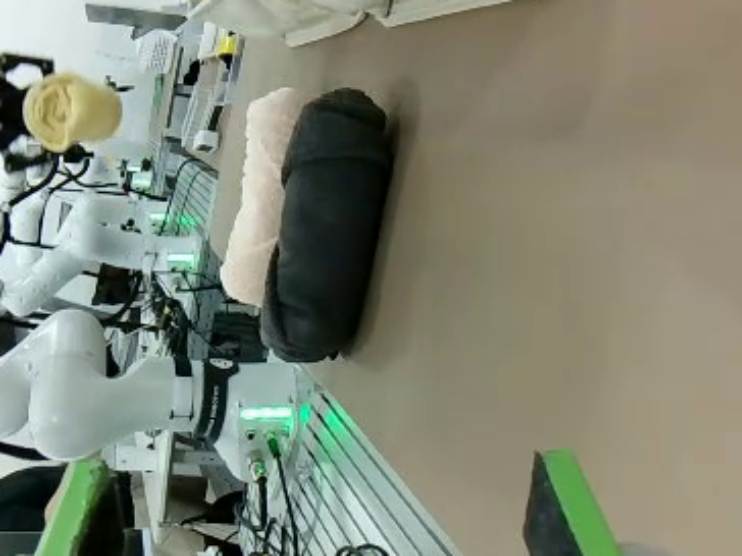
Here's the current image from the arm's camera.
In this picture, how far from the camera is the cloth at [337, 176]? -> 0.538 meters
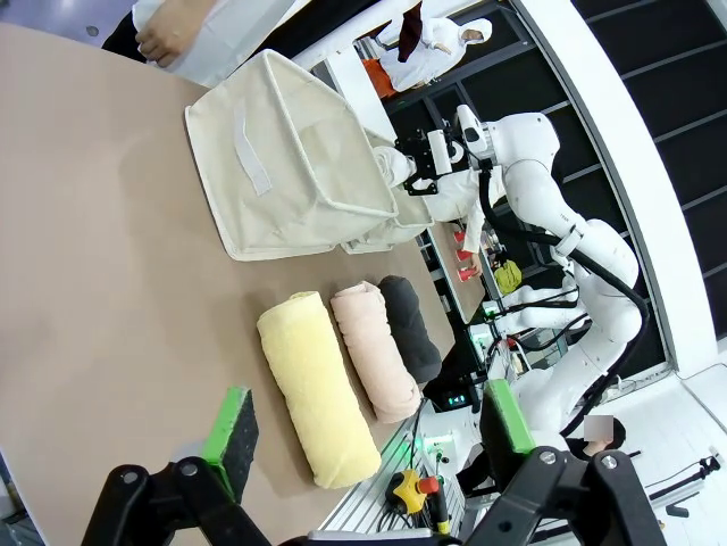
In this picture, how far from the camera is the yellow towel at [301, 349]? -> 0.427 meters
